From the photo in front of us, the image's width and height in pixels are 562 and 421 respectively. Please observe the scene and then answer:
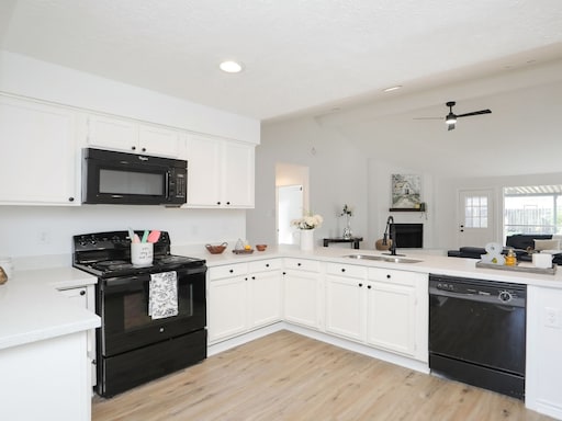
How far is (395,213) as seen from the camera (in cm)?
841

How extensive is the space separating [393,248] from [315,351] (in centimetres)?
122

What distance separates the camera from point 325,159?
6.97 m

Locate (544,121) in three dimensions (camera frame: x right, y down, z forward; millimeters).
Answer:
(4140, -1401, 5156)

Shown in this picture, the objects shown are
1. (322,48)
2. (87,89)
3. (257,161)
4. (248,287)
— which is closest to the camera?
(322,48)

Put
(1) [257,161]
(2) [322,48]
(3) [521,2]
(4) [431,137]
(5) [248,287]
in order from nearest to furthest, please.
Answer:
1. (3) [521,2]
2. (2) [322,48]
3. (5) [248,287]
4. (1) [257,161]
5. (4) [431,137]

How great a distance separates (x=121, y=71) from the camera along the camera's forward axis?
2710mm

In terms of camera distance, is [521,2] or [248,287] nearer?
[521,2]

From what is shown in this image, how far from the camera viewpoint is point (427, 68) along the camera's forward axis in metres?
2.50

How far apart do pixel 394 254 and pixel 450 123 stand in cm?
257

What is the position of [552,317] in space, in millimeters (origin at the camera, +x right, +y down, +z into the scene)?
(1742, 686, 2104)

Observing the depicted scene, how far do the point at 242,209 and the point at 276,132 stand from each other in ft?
7.01

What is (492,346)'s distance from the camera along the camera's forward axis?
2.35 metres

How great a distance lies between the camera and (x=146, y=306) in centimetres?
267

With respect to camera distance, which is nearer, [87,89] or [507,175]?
[87,89]

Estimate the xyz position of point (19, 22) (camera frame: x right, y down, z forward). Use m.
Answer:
(-1.43, -1.03, 2.03)

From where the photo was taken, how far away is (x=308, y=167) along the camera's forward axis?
21.4ft

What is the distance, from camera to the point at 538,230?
24.4 ft

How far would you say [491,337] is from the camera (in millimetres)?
2357

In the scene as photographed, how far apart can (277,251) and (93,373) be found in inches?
76.0

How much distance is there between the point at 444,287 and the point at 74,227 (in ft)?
9.72

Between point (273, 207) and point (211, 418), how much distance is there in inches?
152

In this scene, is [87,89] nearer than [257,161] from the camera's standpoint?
Yes
